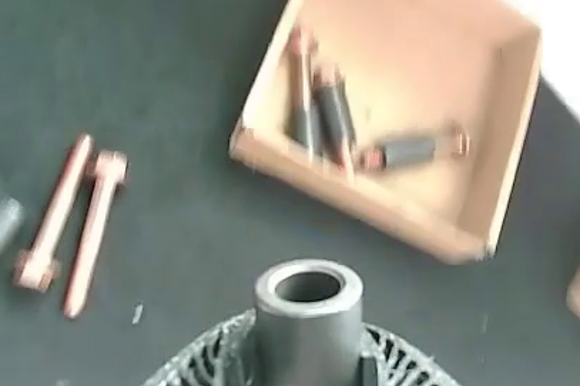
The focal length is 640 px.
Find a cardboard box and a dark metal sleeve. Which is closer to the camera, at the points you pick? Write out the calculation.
Cardboard box: at (431, 50), depth ≈ 41.5 cm
Dark metal sleeve: at (304, 348), depth ≈ 11.3 cm
Comparison: 11.3 < 41.5
Closer to the camera: dark metal sleeve
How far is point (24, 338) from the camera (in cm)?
30.3
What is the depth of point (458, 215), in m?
0.40
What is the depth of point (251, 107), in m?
0.33
